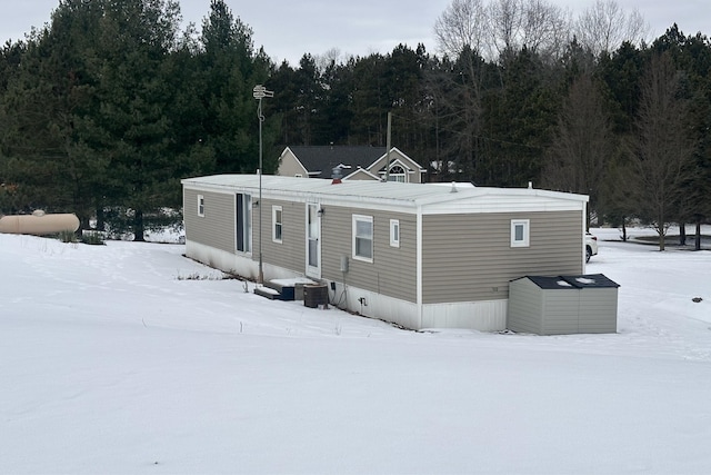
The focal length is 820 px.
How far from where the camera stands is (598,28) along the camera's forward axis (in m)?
79.6

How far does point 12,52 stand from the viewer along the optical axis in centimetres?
5453

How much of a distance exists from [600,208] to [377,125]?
101 feet

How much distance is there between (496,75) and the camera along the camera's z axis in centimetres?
6806

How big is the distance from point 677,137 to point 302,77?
42.3m

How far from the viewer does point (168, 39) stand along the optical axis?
1396 inches

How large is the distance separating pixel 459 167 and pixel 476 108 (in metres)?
4.80

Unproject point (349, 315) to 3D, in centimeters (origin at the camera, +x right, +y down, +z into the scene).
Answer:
(-13, 162, 1717)

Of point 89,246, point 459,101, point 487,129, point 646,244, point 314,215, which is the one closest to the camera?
point 314,215

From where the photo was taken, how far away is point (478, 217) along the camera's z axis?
628 inches

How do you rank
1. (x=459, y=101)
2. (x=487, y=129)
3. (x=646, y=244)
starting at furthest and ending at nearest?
1. (x=459, y=101)
2. (x=487, y=129)
3. (x=646, y=244)

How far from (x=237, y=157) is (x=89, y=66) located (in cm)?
680

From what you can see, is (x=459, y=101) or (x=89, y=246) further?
(x=459, y=101)

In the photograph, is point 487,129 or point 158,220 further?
point 487,129

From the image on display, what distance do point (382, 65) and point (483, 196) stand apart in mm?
55036

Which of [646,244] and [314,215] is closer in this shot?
[314,215]

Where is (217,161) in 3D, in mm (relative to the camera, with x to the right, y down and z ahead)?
(-5774, -3154, 34406)

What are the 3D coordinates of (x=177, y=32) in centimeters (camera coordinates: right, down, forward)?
(-811, -929, 3747)

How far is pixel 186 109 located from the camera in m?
32.7

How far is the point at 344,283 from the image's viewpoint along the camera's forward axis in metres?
18.1

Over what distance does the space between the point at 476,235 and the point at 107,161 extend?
19.0 meters

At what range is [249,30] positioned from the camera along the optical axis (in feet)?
122

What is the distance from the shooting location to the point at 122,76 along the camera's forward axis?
31344 mm
